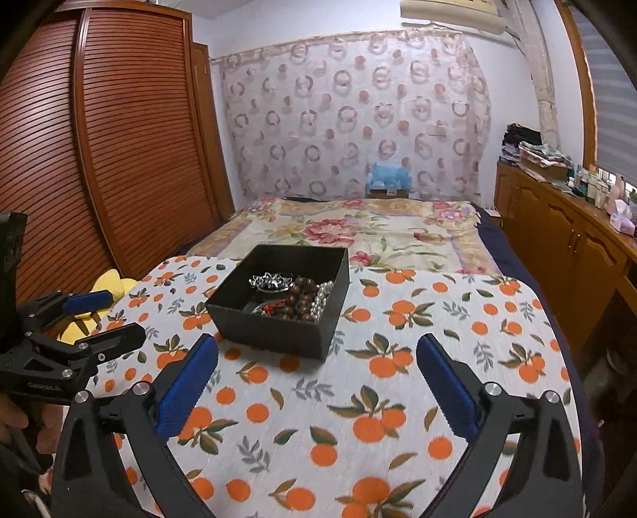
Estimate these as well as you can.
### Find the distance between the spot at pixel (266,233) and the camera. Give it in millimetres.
Maybe 1201 mm.

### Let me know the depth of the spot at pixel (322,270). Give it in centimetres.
Its depth is about 31.6 cm.

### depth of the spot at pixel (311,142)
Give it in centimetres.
Around 188.2 cm.

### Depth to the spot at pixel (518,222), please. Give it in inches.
About 51.9 in from the camera.

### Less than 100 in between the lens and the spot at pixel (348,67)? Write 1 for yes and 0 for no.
1

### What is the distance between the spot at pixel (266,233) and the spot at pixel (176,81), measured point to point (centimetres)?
I'd say 100.0 cm.

